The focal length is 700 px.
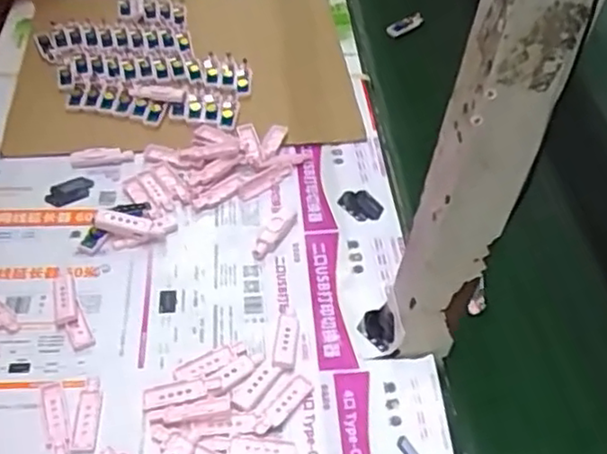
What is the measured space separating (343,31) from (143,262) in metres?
0.406

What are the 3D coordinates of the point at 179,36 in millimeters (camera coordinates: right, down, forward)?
(-142, -217, 792)

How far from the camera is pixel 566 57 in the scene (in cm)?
32.4

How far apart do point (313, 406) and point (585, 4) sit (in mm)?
301

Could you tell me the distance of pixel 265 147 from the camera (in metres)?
0.638

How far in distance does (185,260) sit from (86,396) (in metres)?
0.136

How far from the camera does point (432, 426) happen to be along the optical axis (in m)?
0.468

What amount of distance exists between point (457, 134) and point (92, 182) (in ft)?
1.223

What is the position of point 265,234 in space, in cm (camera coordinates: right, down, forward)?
(-3.1, 0.6, 57.5)

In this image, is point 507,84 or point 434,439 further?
point 434,439

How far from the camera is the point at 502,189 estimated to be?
15.15 inches

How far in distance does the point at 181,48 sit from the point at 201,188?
234 millimetres

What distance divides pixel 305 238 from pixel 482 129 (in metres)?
0.256

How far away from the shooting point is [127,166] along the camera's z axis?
0.634 metres

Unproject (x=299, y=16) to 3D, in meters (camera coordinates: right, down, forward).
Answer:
(-0.006, -0.267, 0.888)

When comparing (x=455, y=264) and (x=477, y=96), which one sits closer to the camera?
(x=477, y=96)

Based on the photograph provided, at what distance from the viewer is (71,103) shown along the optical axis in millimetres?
694

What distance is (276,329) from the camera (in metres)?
0.515

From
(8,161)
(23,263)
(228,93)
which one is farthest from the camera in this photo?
(228,93)

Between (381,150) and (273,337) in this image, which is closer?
(273,337)

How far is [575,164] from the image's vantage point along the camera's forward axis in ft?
2.467

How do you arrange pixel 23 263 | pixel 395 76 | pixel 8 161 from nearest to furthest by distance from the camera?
1. pixel 23 263
2. pixel 8 161
3. pixel 395 76

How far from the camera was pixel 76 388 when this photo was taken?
1.558ft
